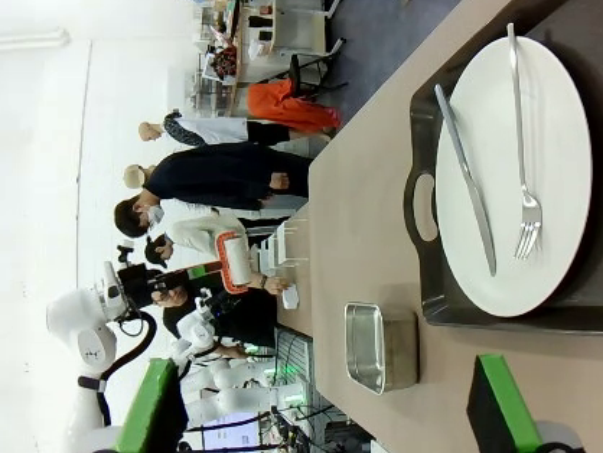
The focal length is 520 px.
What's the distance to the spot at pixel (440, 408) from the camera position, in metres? I'd say 0.623 m.
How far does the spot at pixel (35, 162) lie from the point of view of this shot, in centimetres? It's about 401.5 cm away.
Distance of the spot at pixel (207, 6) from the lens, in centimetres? I'd estimate 401.1 cm.
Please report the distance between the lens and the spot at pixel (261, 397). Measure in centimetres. About 224.4 cm from the camera.
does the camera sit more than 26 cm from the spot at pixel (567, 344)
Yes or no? yes
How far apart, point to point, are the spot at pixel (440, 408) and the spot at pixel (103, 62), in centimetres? It comes to 435.0 cm.
